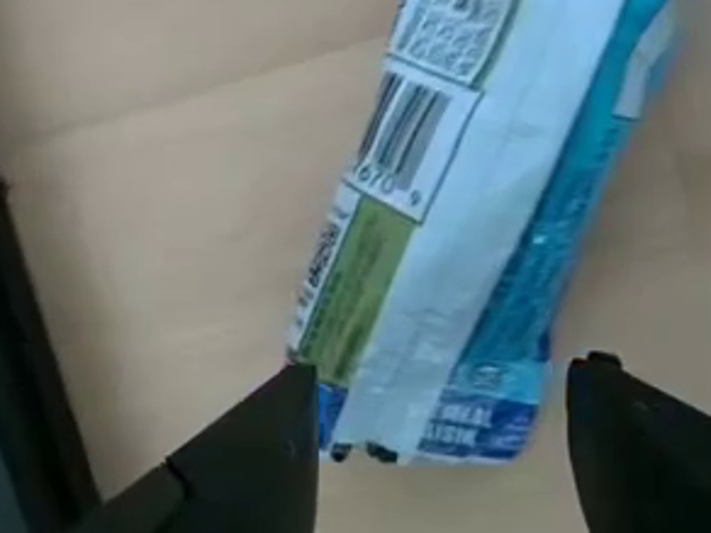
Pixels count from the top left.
Which one is deeper in the image, the surface at (193,83) or the surface at (505,205)? Tell me briefly. -> The surface at (193,83), I'd say.
From where the camera sits, does the surface at (76,451) lie nearer than the surface at (310,461)? Reply YES or NO. -> NO
What's the depth of the surface at (247,256) in this frame (millimeters)? Tell me briefly. -> 153 millimeters or so.
The surface at (118,98) is how far from the camera (millimeters)? Tell me briefly. -> It's roughly 155 millimeters from the lens.
Estimate the distance from the camera to the surface at (597,456). Answer in millimeters. Tell me briefly. -> About 95 millimeters from the camera.
Let me check the distance from the surface at (505,205) to the surface at (76,451). Answer in millimeters. Tell me briefly. -> Around 110 millimeters.
